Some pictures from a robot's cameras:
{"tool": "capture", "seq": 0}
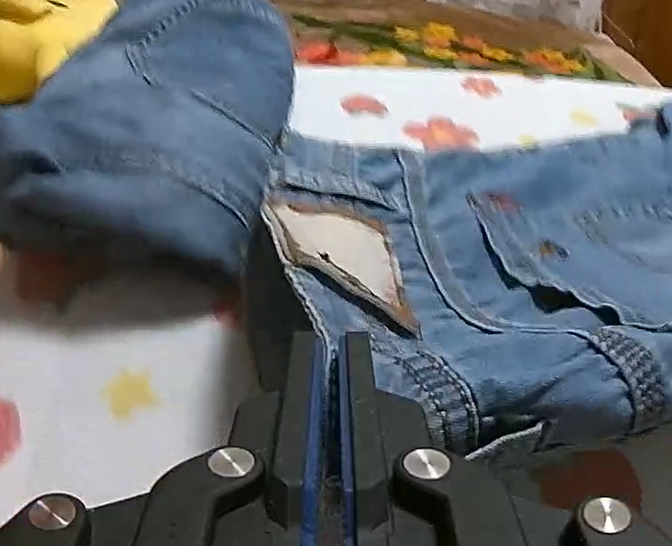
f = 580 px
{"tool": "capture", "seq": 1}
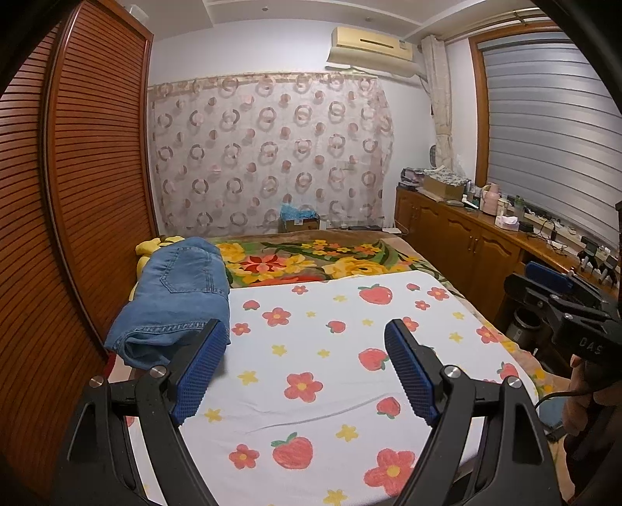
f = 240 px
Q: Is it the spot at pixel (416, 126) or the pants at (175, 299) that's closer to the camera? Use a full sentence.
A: Between the spot at pixel (416, 126) and the pants at (175, 299), the one closer to the camera is the pants at (175, 299).
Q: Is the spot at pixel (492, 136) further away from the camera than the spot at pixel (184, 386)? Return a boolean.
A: true
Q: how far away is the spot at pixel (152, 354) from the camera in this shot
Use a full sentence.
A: The spot at pixel (152, 354) appears at a camera distance of 24.7 cm.
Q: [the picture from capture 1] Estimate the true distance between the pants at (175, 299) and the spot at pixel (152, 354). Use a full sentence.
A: The pants at (175, 299) and the spot at pixel (152, 354) are 8.5 cm apart.
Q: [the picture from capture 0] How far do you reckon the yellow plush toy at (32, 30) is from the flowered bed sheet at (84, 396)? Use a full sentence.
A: The Euclidean distance from the yellow plush toy at (32, 30) to the flowered bed sheet at (84, 396) measures 74.7 cm.
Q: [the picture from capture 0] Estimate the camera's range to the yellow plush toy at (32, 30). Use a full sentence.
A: The distance between the lens and the yellow plush toy at (32, 30) is 72.3 cm.
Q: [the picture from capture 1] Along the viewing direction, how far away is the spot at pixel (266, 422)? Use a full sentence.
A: In camera coordinates, the spot at pixel (266, 422) has a depth of 23.4 cm.
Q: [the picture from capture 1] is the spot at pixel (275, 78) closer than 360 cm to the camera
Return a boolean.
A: true
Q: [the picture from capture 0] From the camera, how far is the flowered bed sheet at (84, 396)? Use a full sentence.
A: Looking through the camera, the flowered bed sheet at (84, 396) is about 20.2 cm away.
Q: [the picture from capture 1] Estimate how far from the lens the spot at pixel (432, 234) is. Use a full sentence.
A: In camera coordinates, the spot at pixel (432, 234) has a depth of 162.2 cm.
